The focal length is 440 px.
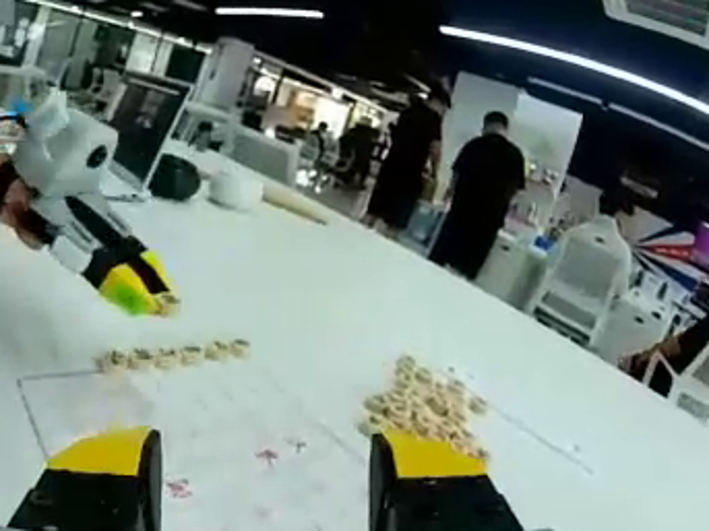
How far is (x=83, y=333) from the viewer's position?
37.1 centimetres

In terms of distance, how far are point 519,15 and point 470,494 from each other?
396.3 cm

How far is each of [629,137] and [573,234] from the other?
11.382 ft

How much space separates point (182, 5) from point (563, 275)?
5.187 metres

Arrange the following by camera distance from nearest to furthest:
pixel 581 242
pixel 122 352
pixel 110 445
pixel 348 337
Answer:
pixel 110 445, pixel 122 352, pixel 348 337, pixel 581 242

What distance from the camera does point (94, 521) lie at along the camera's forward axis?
0.060 meters

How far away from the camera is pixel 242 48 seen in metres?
4.745

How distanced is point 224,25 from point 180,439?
554.2 cm

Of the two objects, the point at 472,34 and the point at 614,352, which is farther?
the point at 472,34

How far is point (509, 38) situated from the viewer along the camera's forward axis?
3636 mm

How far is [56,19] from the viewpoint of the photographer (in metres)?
3.801

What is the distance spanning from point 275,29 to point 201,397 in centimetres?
528.2

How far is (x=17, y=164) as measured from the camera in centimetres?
27.4

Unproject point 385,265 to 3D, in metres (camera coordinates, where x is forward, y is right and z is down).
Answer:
(1.067, 0.076, 0.000)

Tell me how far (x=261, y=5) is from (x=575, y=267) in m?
4.449

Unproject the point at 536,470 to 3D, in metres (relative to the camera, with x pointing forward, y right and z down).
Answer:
(0.453, 0.228, 0.243)

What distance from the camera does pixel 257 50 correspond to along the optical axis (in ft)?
15.672

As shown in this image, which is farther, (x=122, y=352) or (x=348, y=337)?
(x=348, y=337)

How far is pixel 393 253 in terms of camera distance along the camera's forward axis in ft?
3.946

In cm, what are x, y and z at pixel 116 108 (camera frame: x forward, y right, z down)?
(91.2, -57.5, -38.9)

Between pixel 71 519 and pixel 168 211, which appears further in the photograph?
pixel 168 211

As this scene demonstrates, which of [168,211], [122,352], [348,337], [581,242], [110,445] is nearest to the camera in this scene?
[110,445]

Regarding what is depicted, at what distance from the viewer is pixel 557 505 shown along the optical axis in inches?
15.67
